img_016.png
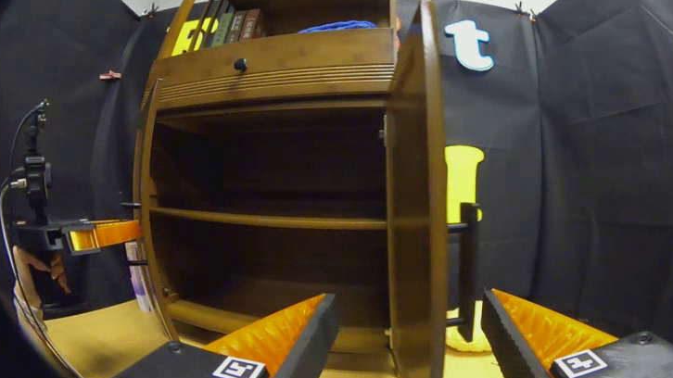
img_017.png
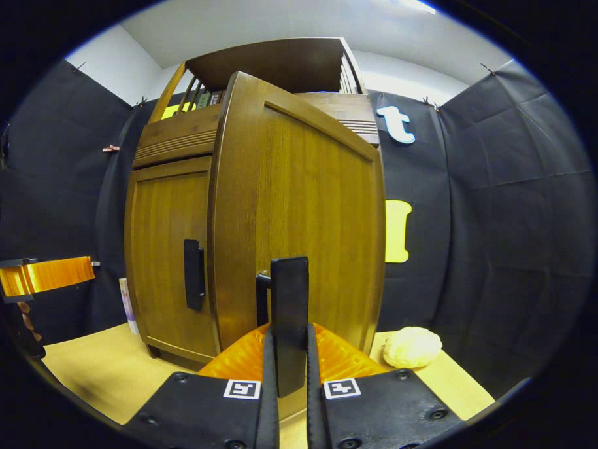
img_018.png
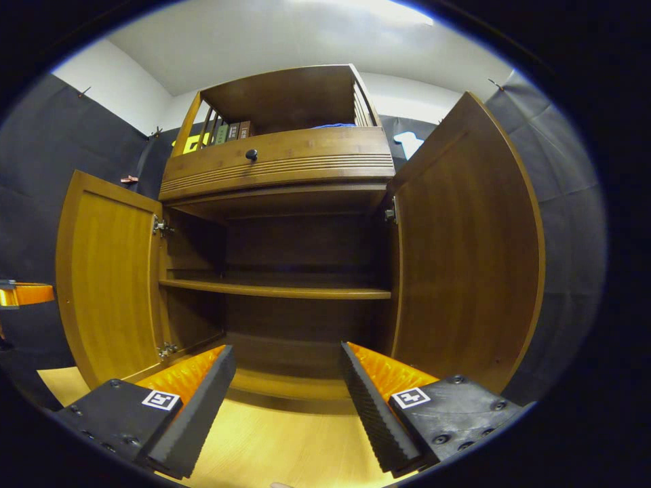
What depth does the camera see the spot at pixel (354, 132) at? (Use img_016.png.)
79.0 centimeters, roughly.

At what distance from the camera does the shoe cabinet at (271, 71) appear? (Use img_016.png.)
49.2 centimeters from the camera.

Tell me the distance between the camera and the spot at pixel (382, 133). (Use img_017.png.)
Approximately 92.2 centimeters.

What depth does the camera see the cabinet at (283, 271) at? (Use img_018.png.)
The depth is 70.6 centimeters.

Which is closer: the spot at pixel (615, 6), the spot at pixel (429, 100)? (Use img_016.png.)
It looks like the spot at pixel (429, 100) is nearer.

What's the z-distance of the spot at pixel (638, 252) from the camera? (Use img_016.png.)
It's roughly 47.2 centimeters from the lens.

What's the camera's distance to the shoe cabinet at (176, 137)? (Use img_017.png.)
Looks like 37.2 centimeters.

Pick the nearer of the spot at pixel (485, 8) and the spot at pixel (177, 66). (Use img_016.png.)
Looks like the spot at pixel (177, 66).

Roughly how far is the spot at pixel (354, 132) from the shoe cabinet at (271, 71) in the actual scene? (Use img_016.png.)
Close to 35.0 centimeters.

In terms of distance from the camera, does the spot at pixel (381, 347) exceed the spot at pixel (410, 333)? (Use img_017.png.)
Yes.

